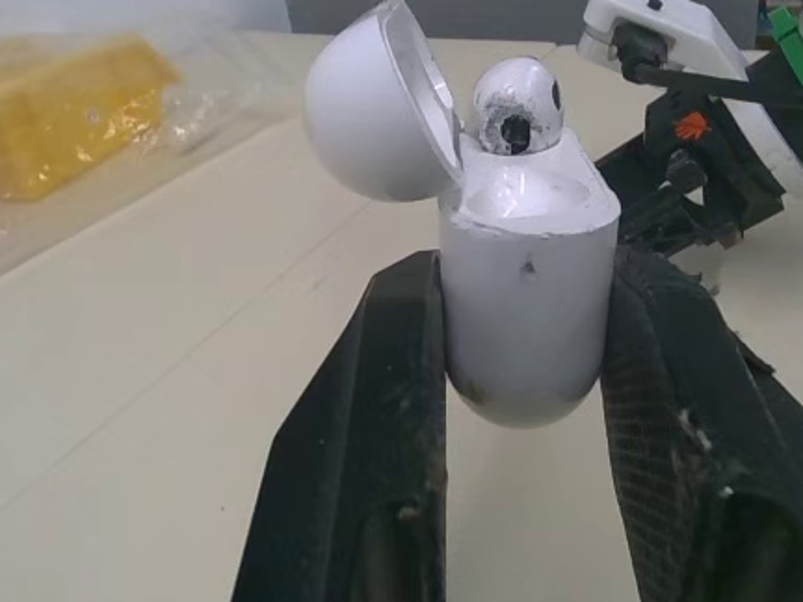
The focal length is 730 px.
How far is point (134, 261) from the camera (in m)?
0.398
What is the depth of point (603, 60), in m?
0.259
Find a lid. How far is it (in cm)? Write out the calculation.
Pixel: (381, 125)
Edges: (342, 32), (418, 199)
Apparent span = sqrt((418 - 342)^2 + (199 - 32)^2) = 183 px
Actual span: about 2.0 cm
Distance from the camera = focal length * actual span / apparent span = 730 * 2.0 / 183 = 8.0 cm
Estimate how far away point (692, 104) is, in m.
0.254
